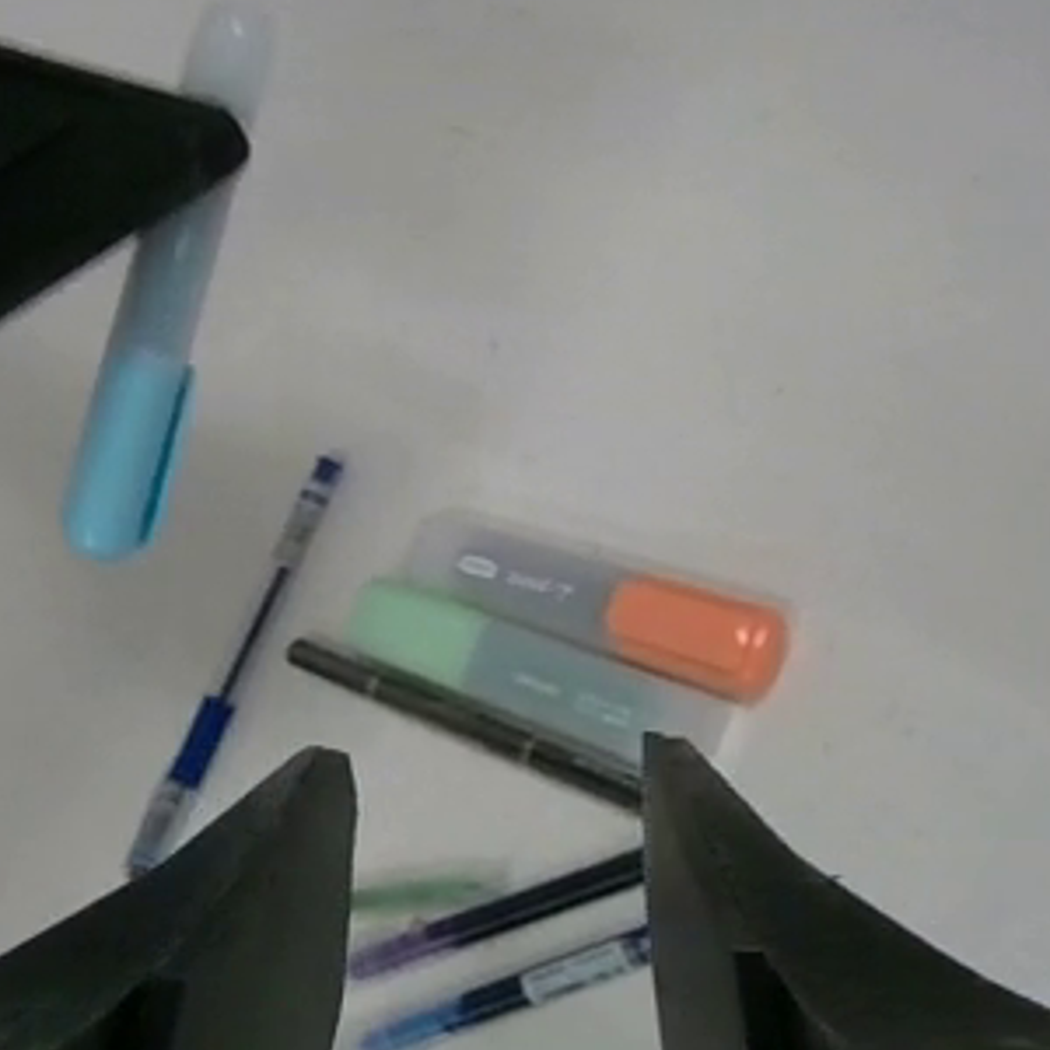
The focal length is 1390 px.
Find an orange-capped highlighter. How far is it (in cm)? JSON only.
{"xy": [705, 638], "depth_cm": 34.9}
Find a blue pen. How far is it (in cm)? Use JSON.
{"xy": [215, 712], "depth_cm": 43.5}
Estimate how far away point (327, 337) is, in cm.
45.8
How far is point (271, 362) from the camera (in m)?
0.468
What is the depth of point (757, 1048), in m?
0.073
